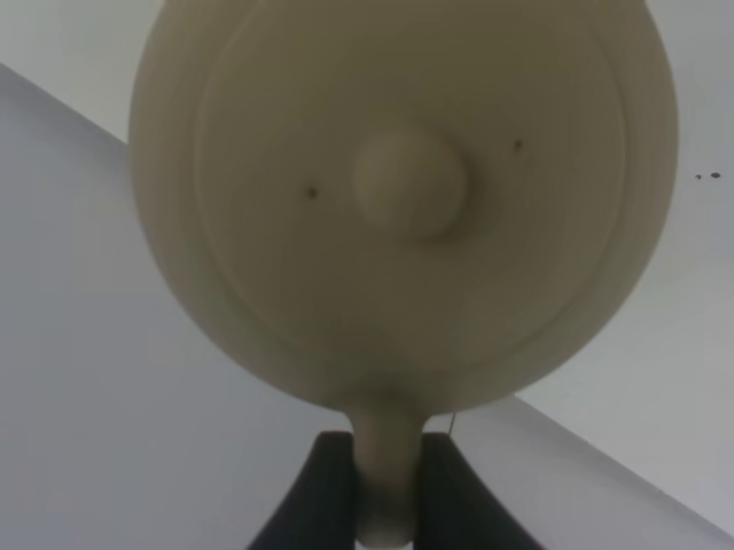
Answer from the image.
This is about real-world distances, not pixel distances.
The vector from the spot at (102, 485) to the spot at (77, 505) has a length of 2.2 cm.
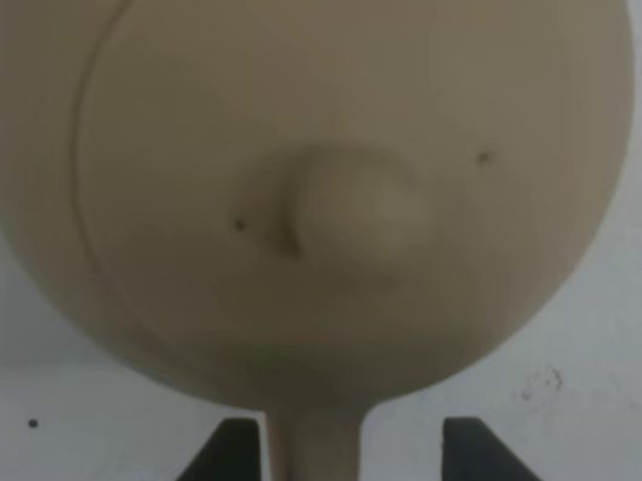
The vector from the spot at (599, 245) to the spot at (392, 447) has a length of 7.9 cm.
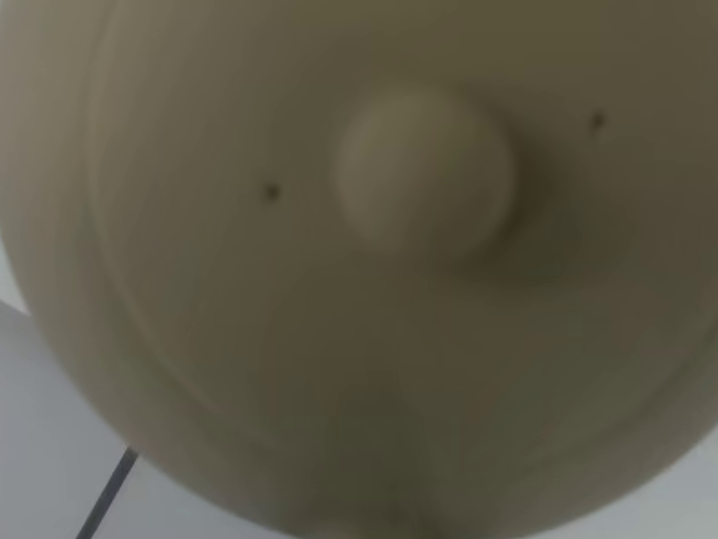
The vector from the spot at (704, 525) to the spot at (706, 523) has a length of 0.1 cm.
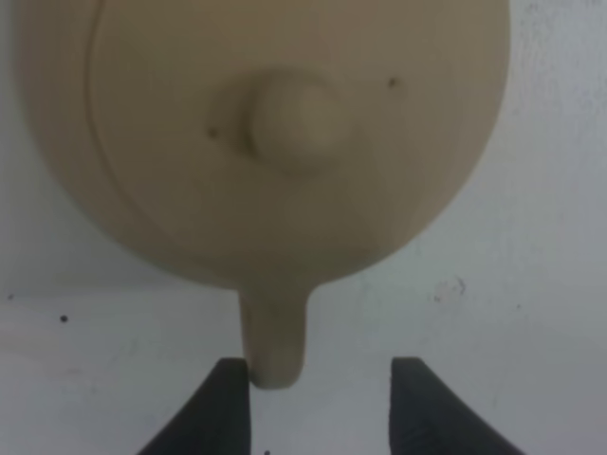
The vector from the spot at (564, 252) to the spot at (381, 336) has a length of 7.0 cm.
